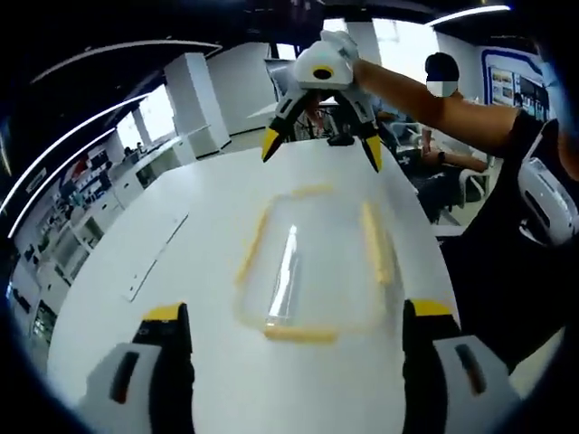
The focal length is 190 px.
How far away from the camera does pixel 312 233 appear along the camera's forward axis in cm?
33.1

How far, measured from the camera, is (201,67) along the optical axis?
2.923 meters

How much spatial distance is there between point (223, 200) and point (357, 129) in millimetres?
387

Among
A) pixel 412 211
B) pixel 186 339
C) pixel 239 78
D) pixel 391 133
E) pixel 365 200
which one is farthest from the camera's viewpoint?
pixel 239 78

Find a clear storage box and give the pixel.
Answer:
(312,262)

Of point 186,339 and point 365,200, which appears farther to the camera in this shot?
point 365,200

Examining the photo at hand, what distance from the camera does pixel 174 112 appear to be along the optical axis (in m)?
3.624

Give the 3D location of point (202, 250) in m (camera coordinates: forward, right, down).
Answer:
(0.352, -0.188, 0.071)

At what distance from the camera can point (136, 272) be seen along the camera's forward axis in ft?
1.093

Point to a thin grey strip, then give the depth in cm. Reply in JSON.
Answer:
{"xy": [157, 258], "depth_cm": 36.1}

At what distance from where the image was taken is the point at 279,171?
556 mm

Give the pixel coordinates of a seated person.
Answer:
(443,82)

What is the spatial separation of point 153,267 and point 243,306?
0.270 metres

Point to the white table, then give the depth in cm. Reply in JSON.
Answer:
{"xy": [181, 209], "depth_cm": 51.6}

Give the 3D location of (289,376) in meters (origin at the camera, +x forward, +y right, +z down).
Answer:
(0.159, -0.006, 0.182)

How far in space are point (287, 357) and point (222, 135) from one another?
4575 millimetres

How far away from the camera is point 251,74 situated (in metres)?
3.602

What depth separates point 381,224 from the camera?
12.23 inches

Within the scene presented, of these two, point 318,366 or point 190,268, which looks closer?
point 318,366

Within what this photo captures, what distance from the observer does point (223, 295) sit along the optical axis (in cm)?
26.4

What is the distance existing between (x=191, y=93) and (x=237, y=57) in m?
1.551
